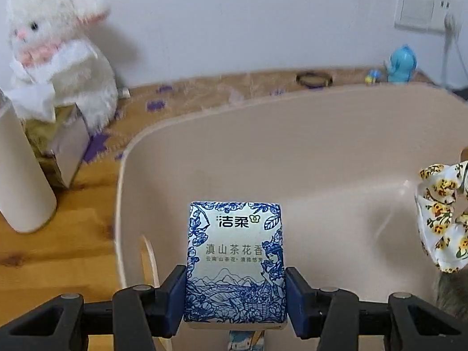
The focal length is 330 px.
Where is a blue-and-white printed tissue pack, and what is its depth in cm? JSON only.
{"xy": [235, 244], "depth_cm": 14.4}
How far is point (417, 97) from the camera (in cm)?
27.4
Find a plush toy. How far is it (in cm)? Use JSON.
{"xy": [49, 17], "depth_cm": 32.8}
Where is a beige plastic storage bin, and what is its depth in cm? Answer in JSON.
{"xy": [341, 157], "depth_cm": 30.2}
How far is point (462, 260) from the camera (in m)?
0.160
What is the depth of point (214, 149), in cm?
25.4
